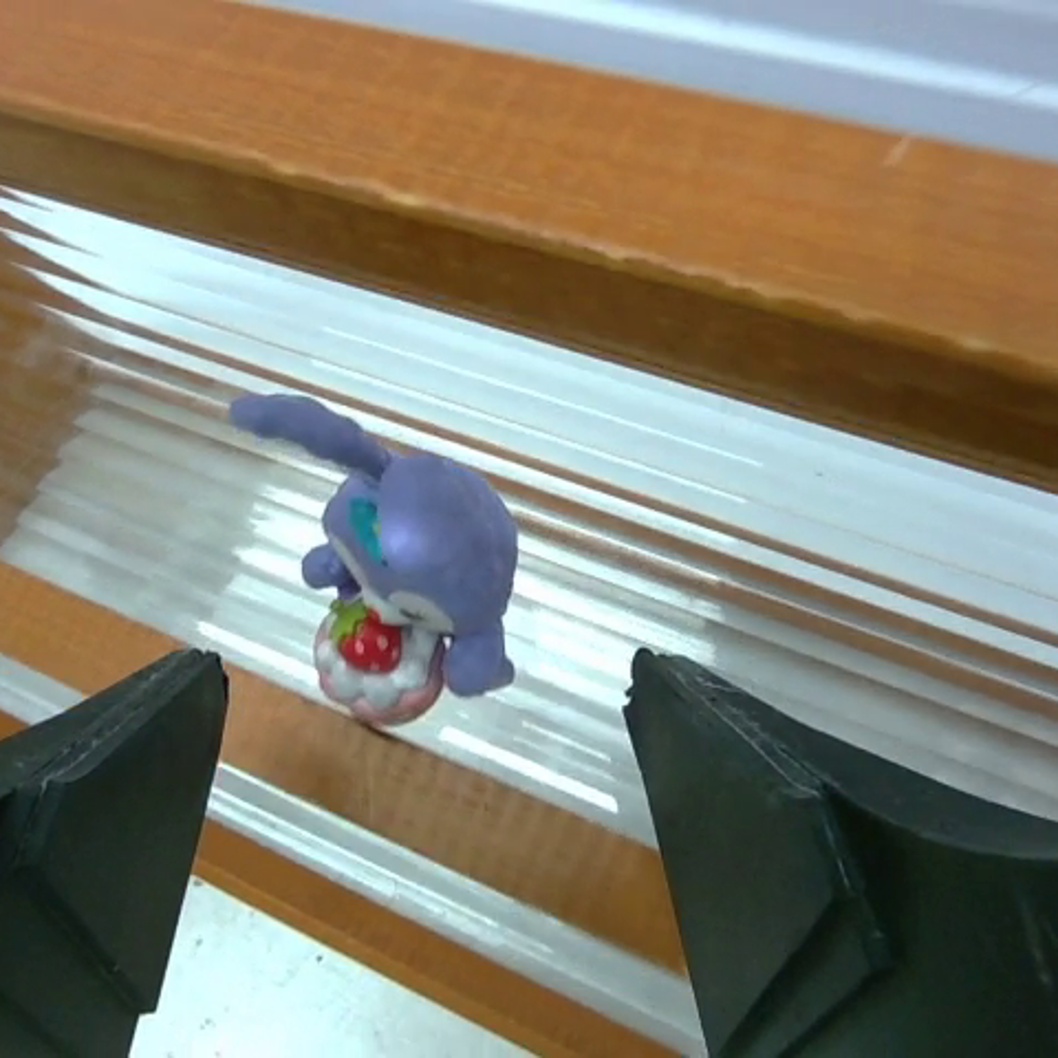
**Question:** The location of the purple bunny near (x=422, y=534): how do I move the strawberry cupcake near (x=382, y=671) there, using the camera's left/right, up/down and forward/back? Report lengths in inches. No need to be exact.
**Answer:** Right 0 inches, up 1 inch and back 1 inch

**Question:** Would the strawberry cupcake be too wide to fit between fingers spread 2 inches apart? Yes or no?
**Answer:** No

